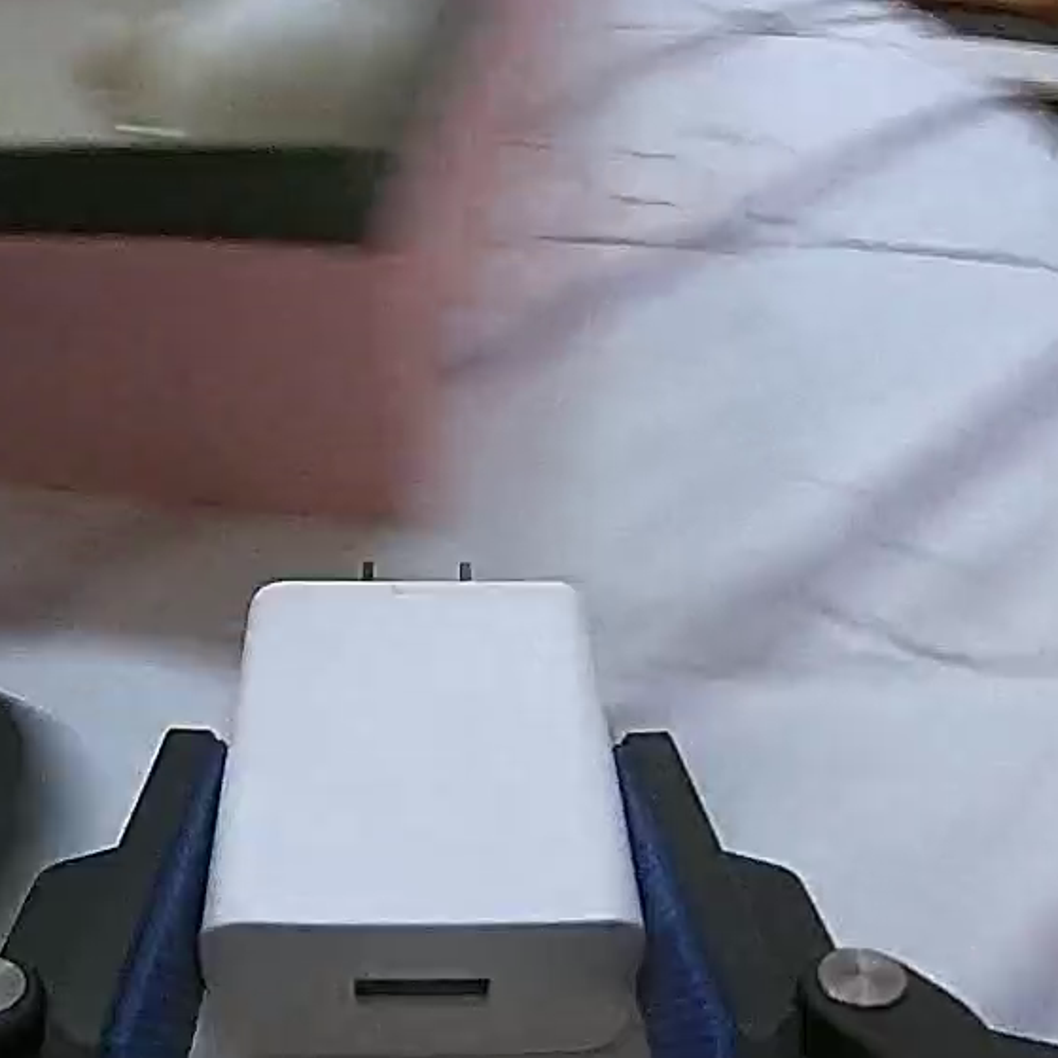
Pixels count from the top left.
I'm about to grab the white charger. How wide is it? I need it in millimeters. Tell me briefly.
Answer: The white charger measures 36 mm across.
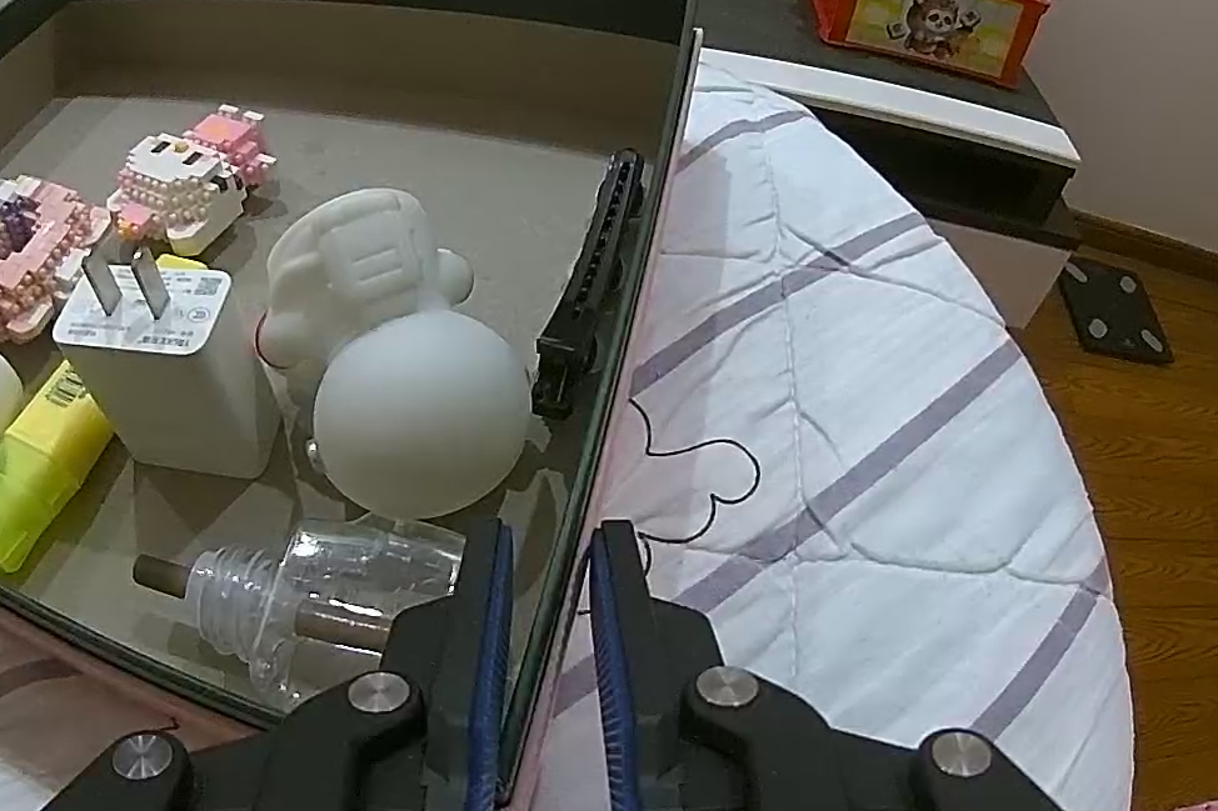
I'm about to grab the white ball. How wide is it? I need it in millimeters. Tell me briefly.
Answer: The white ball measures 45 mm across.
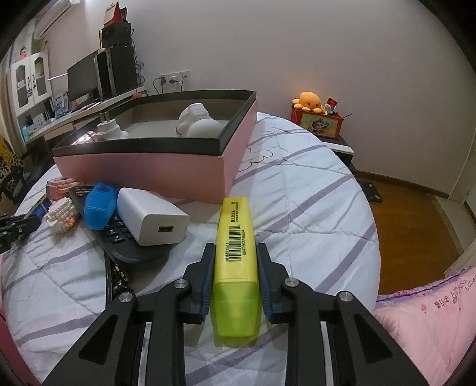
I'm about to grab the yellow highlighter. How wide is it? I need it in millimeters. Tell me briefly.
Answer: The yellow highlighter measures 23 mm across.
